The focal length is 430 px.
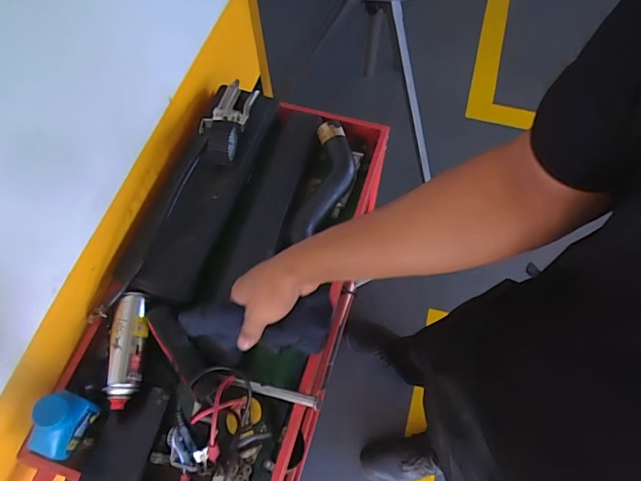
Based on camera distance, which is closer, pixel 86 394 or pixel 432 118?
pixel 86 394

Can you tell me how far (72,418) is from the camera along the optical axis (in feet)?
1.74

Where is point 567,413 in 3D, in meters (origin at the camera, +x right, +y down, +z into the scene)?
(0.248, 0.174, 0.431)

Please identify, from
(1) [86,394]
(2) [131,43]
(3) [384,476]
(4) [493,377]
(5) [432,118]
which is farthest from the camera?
(5) [432,118]

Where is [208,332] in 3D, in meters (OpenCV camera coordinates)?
(-0.143, 0.118, 0.551)

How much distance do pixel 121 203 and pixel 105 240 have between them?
0.06 metres

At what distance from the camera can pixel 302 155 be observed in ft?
2.67

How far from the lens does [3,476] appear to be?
0.58 metres

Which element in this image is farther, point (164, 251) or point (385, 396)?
point (385, 396)

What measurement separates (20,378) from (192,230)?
30.9 centimetres

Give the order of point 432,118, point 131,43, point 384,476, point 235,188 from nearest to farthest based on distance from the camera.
point 235,188 → point 384,476 → point 131,43 → point 432,118

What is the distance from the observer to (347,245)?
431 mm

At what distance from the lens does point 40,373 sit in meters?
0.59

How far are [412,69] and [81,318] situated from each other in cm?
123.7

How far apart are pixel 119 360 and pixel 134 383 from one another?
0.125 ft

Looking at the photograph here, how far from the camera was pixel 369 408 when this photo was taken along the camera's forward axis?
1232 millimetres

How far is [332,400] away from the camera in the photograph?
4.090 ft

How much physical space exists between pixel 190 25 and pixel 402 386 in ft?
4.15

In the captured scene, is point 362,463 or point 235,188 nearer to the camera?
point 235,188

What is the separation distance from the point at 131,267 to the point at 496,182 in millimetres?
608

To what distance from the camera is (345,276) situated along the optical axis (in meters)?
0.45

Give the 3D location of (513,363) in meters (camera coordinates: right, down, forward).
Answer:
(0.214, 0.137, 0.477)

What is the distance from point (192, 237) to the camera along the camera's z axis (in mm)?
717
